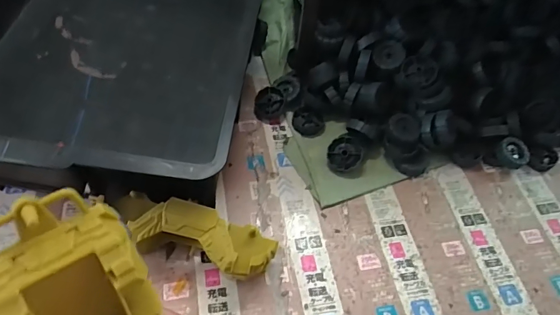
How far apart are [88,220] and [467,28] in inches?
19.48

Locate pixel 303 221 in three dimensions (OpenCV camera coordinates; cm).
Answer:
(2.5, 6.8, 44.8)

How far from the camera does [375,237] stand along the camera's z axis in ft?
1.465

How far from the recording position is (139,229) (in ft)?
1.205

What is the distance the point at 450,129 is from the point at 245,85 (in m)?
0.261

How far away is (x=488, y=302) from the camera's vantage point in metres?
0.413

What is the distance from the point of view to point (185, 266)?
1.333 feet

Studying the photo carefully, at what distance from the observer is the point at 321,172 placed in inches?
19.17

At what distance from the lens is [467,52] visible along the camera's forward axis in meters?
0.504

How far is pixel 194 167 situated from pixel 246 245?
0.088m

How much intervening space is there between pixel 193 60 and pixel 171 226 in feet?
0.885

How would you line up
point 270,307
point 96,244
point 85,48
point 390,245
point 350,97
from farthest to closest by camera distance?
point 85,48
point 350,97
point 390,245
point 270,307
point 96,244

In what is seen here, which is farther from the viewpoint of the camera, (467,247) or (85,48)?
(85,48)

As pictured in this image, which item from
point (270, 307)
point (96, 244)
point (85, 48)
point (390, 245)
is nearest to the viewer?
point (96, 244)

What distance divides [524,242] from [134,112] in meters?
0.464

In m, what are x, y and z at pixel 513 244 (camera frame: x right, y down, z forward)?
(0.250, 0.093, 0.453)

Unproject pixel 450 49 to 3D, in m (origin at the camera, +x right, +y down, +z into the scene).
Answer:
(0.203, -0.128, 0.502)

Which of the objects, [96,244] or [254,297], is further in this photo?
[254,297]

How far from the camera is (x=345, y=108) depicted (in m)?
0.505

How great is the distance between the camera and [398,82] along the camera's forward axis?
513 mm

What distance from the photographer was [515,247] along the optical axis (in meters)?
0.450

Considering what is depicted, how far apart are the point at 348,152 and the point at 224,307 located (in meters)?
0.214
